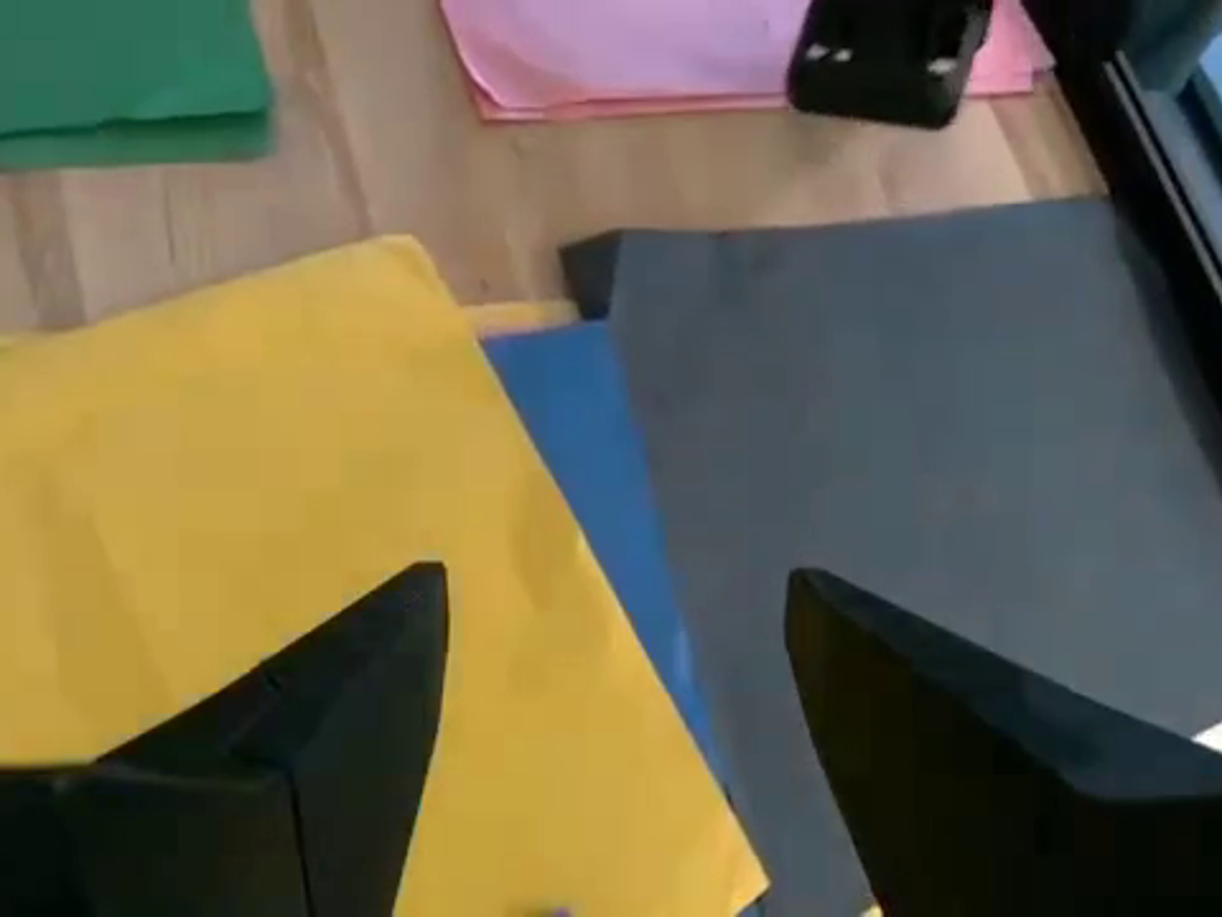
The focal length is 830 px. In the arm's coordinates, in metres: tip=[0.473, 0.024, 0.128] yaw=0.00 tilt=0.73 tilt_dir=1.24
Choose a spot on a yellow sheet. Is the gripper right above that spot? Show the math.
Yellow sheet: pixel (62, 526)
Spot straight below the gripper: (448, 675)
Error right in the image ≈ -0.103 m
Error up in the image ≈ 0.034 m
Image right, in the arm's axes = (cos(yaw), sin(yaw)) = (cos(0.00), sin(0.00)) = (1.000, 0.000)
Image up, in the arm's axes = (-sin(yaw), cos(yaw)) = (0.000, 1.000)
Move = error right * image right + error up * image up = -0.103 * (1.000, 0.000) + 0.034 * (0.000, 1.000) = (-0.103, 0.034) m
Target = tip + move = (0.473, 0.024) + (-0.103, 0.034) = (0.370, 0.058) m
Distance to move = sqrt((-0.103)^2 + 0.034^2) = 0.108 m
Lined up (within 0.02 m)? 0.108 >= 0.02, so no
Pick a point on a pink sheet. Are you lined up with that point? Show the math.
Pink sheet: pixel (571, 59)
Spot straight below the gripper: (448, 675)
Error right in the image ≈ 0.037 m
Error up in the image ≈ 0.228 m
Image right, in the arm's axes = (cos(yaw), sin(yaw)) = (cos(0.00), sin(0.00)) = (1.000, 0.000)
Image up, in the arm's axes = (-sin(yaw), cos(yaw)) = (0.000, 1.000)
Move = error right * image right + error up * image up = 0.037 * (1.000, 0.000) + 0.228 * (0.000, 1.000) = (0.037, 0.228) m
Target = tip + move = (0.473, 0.024) + (0.037, 0.228) = (0.510, 0.252) m
Distance to move = sqrt(0.037^2 + 0.228^2) = 0.231 m
Lined up (within 0.02 m)? 0.231 >= 0.02, so no
